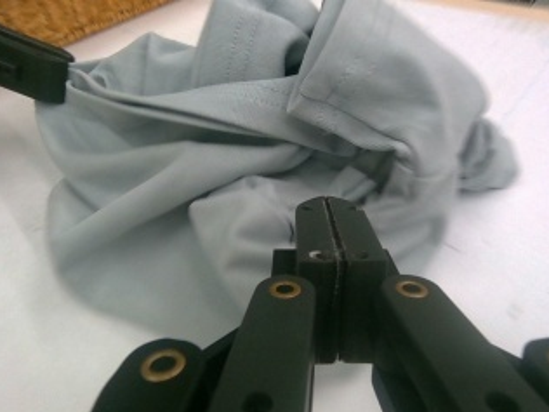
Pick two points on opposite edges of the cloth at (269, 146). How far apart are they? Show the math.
Physical size ≈ 22.9 cm
Endpoints: (53, 193), (485, 100)
Size in pixels = sqrt((485 - 53)^2 + (193 - 100)^2) = 442 px
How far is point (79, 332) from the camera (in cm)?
15.7
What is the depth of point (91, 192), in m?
0.196
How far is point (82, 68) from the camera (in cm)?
19.3
